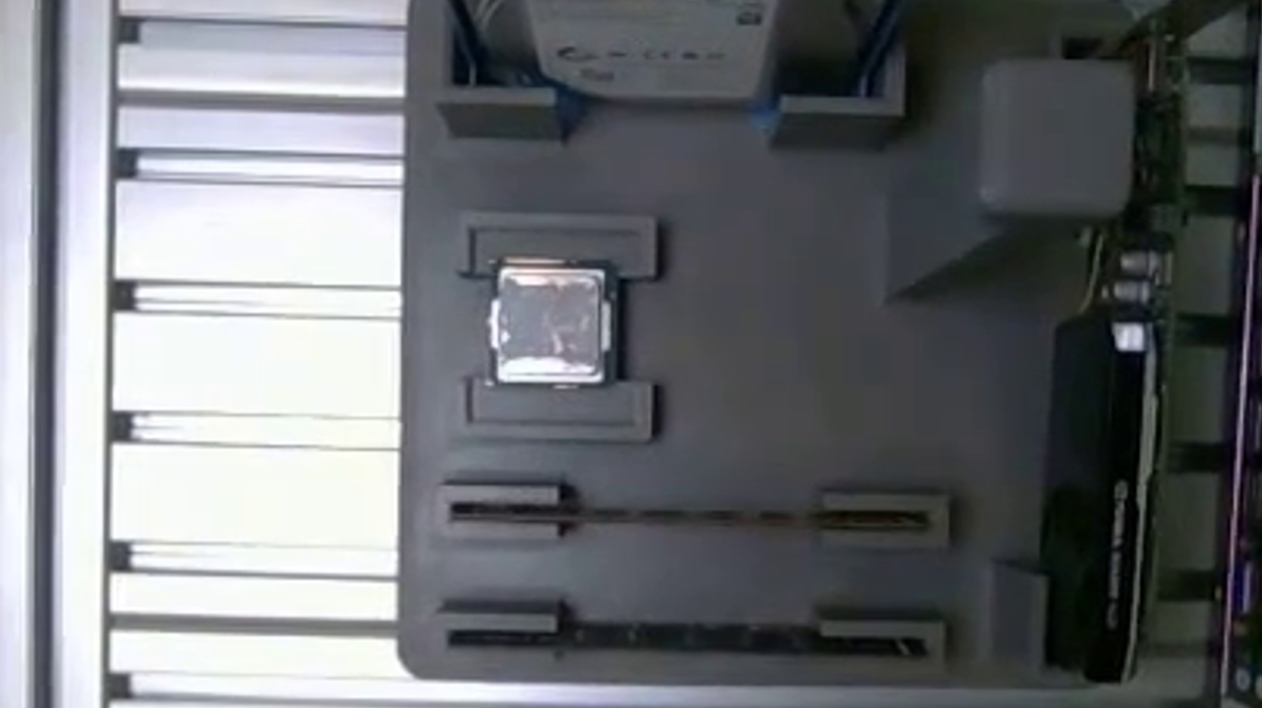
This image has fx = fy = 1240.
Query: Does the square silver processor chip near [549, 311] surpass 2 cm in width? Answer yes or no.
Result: yes
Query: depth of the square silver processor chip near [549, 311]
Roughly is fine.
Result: approx. 35 cm
